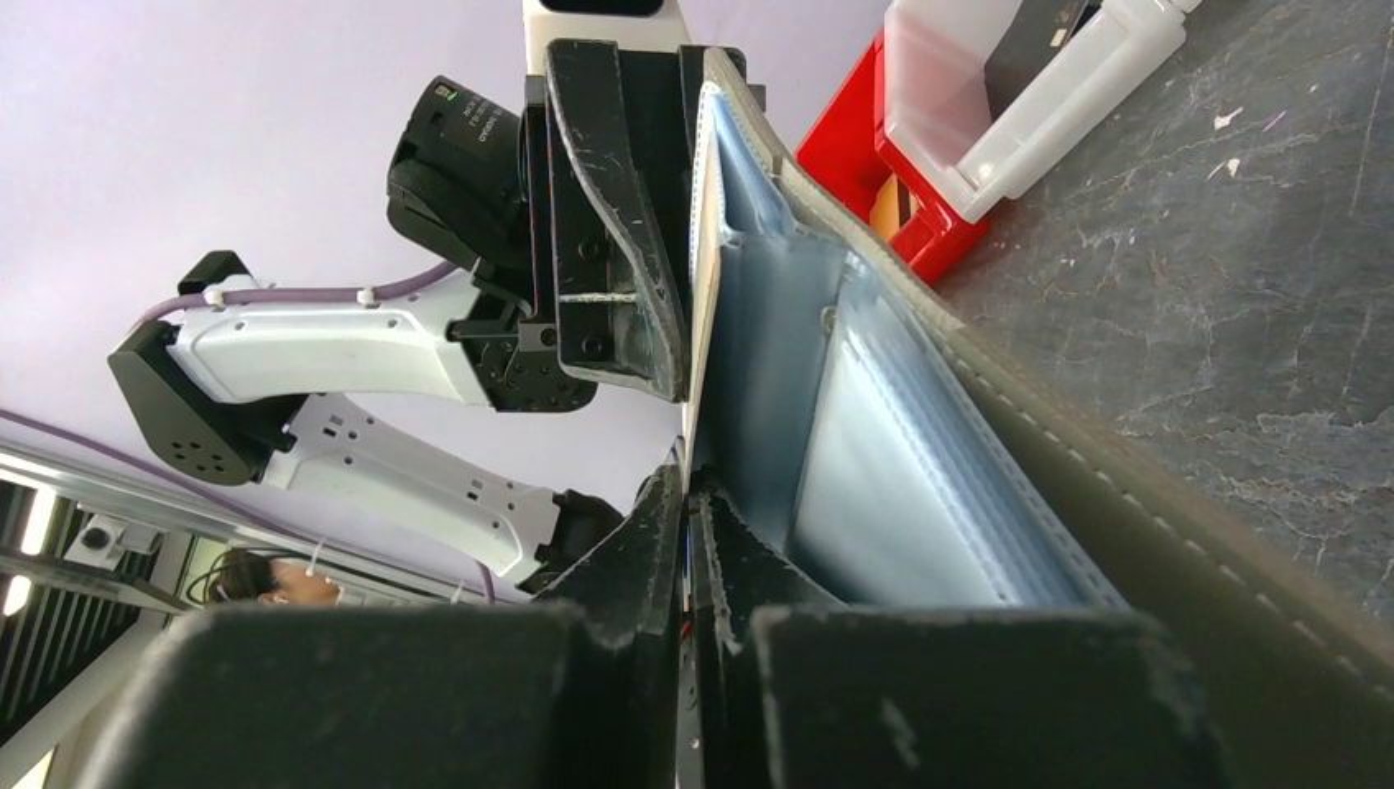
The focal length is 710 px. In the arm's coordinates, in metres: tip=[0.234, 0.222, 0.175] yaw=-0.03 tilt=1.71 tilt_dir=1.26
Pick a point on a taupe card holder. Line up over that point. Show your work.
Taupe card holder: at (941, 489)
Going straight down, the gripper lands at: (1247, 698)
Error right in the picture ≈ 0.049 m, ignoring height (the point only appears left of the landing spot because of the viewpoint)
Error up in the picture ≈ -0.050 m, ignoring height (the point only appears above the landing spot because of the viewpoint)
Picture right, in the arm's axes = (cos(yaw), sin(yaw)) = (cos(-0.03), sin(-0.03)) = (1.000, -0.030)
Picture up, in the arm's axes = (-sin(yaw), cos(yaw)) = (0.030, 1.000)
Move = error right × picture right + error up × picture up = 0.049 × (1.000, -0.030) + (-0.050) × (0.030, 1.000) = (0.048, -0.051) m
Goal = tip + move = (0.234, 0.222) + (0.048, -0.051) = (0.282, 0.171) m
Length of the move = √(0.048² + (-0.051)²) = 0.070 m
Lined up before the move (within 0.02 m)? 0.070 ≥ 0.02, so no
